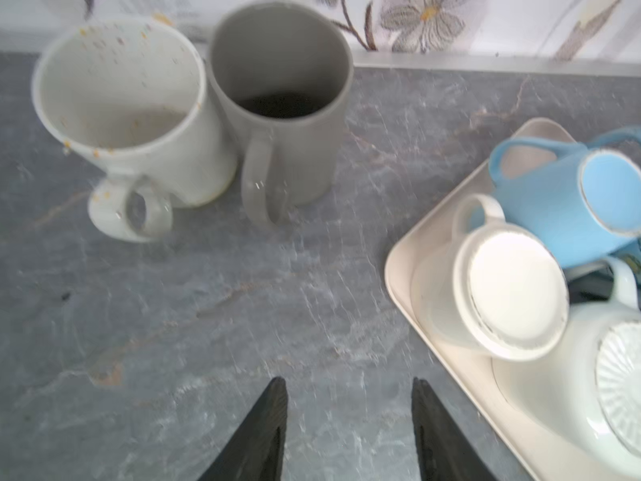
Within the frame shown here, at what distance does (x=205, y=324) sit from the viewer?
223 millimetres

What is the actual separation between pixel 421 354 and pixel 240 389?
148mm

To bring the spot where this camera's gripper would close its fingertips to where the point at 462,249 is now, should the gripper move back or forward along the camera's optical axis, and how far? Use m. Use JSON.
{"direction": "forward", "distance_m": 0.066}

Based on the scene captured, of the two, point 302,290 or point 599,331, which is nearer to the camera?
point 599,331

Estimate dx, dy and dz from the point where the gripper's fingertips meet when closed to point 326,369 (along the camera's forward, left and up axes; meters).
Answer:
(0.124, 0.004, -0.048)

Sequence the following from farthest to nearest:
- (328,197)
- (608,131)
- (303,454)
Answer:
(608,131), (328,197), (303,454)

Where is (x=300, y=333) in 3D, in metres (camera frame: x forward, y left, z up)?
(0.224, 0.015, -0.071)

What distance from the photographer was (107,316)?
0.726 feet

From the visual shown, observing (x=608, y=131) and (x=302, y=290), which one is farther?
(x=608, y=131)

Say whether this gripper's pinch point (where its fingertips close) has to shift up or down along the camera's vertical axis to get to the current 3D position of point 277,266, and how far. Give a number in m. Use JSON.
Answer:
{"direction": "up", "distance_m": 0.029}

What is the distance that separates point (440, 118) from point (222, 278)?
0.867 feet

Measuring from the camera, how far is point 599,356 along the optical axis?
0.14m

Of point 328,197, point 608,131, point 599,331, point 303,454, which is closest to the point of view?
point 599,331

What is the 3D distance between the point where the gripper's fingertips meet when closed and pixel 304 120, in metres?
0.12

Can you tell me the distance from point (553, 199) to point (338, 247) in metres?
0.16

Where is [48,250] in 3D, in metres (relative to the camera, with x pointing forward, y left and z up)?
(0.230, 0.207, -0.007)

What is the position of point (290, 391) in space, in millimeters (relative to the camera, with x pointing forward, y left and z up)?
(214, 22, -110)

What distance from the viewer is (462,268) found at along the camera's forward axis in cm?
15.6

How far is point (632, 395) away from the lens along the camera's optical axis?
13.6cm

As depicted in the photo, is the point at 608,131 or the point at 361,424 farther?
the point at 608,131

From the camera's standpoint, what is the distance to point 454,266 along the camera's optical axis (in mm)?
159

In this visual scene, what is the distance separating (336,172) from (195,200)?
4.85 inches

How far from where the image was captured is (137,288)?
0.23 meters

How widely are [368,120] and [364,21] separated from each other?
117 millimetres

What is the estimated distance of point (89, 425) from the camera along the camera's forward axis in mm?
205

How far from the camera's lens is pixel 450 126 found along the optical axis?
27.8 cm

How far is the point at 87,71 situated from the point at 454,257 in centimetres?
25.6
